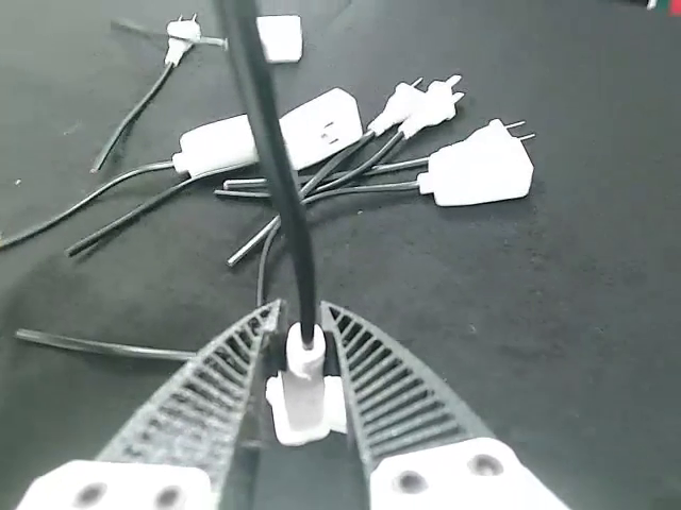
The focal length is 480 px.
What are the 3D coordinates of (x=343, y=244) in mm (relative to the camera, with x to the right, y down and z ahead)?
(4, -2, 246)

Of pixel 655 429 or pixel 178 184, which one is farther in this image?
pixel 178 184

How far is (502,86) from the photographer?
0.309 meters

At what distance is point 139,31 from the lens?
391mm

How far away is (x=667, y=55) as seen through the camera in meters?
0.313

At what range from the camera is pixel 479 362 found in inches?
8.08

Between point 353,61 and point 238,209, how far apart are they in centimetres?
14.9

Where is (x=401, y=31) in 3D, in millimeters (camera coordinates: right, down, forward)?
(49, -161, 359)

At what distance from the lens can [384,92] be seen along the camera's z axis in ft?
1.036

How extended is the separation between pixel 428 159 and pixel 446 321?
0.096 meters

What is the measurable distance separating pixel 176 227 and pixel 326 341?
167mm

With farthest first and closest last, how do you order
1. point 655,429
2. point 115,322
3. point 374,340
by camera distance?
point 115,322, point 655,429, point 374,340

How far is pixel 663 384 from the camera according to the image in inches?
7.62

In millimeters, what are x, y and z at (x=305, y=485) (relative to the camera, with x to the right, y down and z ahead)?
(-11, 88, 182)

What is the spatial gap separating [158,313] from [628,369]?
8.17 inches

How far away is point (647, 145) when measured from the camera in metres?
0.268

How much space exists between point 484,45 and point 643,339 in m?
0.225

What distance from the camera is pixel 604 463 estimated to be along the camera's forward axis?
179 millimetres

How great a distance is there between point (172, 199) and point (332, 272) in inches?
4.18

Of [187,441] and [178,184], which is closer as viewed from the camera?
[187,441]

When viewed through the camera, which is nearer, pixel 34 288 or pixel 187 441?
pixel 187 441

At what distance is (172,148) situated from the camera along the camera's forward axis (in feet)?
0.984

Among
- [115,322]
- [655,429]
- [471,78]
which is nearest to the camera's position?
[655,429]
